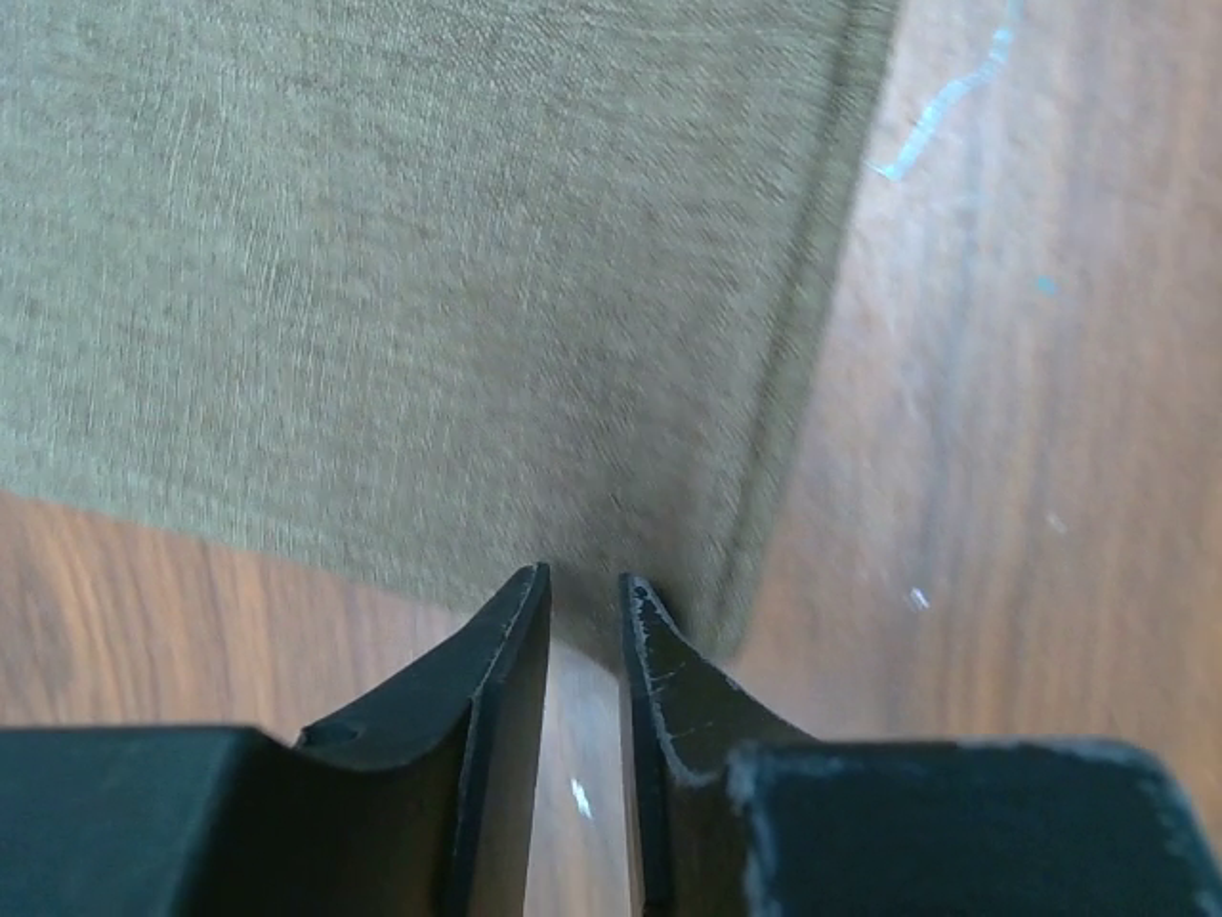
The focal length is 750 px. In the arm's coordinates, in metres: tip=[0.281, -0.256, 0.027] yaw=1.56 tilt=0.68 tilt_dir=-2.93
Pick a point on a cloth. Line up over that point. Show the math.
Cloth: at (417, 297)
Spot straight below the gripper: (595, 567)
Offset right in the picture ~ -0.037 m
Offset up in the picture ~ 0.057 m
Picture right, in the arm's axes = (cos(yaw), sin(yaw)) = (cos(1.56), sin(1.56)) = (0.011, 1.000)
Picture up, in the arm's axes = (-sin(yaw), cos(yaw)) = (-1.000, 0.011)
Move = offset right * picture right + offset up * picture up = -0.037 * (0.011, 1.000) + 0.057 * (-1.000, 0.011) = (-0.057, -0.036) m
Target = tip + move = (0.281, -0.256) + (-0.057, -0.036) = (0.224, -0.292) m
Length of the move = sqrt((-0.057)**2 + (-0.036)**2) = 0.067 m
Lined up to begin with (within 0.02 m)? 0.067 >= 0.02, so no
